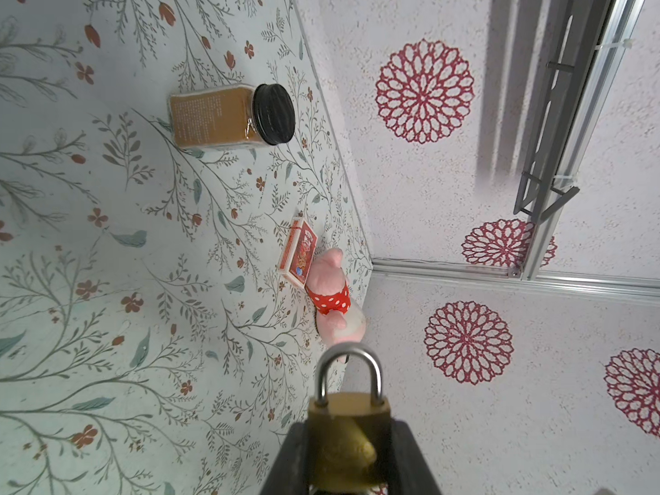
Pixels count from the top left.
[request] Using the steel shackle as the anchor, say whether the spice jar is right or left of it in the image.
[reply] left
[request] Taking the brass padlock as the fixed target, in which direction, right or left, must the spice jar travel within the frame?
[reply] right
[request] If someone dragged the brass padlock to the spice jar, would that drag bring the object closer to the camera or farther from it?
[reply] farther
[request] To be at the spice jar, must the steel shackle go farther from the camera or closer to it?
[reply] farther
[request] Image-space vertical direction needed to move the spice jar onto the steel shackle: up or down?
[reply] down
[request] Image-space vertical direction of the brass padlock relative to the spice jar: up or down?
[reply] down
